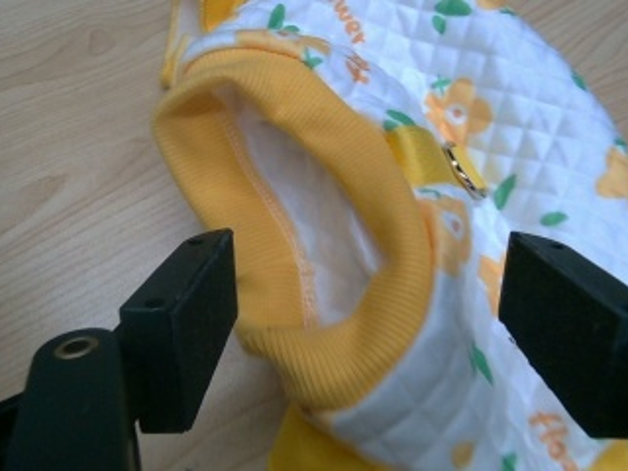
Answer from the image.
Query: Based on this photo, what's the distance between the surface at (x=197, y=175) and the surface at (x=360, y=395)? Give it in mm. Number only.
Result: 82
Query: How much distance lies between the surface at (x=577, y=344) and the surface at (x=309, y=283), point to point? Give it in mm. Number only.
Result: 71
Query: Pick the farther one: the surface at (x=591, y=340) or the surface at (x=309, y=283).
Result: surface at (x=309, y=283)
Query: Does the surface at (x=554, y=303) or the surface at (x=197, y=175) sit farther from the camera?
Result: surface at (x=197, y=175)
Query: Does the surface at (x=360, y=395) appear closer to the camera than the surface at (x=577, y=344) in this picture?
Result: no
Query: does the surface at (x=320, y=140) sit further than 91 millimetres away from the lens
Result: yes
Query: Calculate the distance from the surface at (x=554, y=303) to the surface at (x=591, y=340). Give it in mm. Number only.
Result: 11
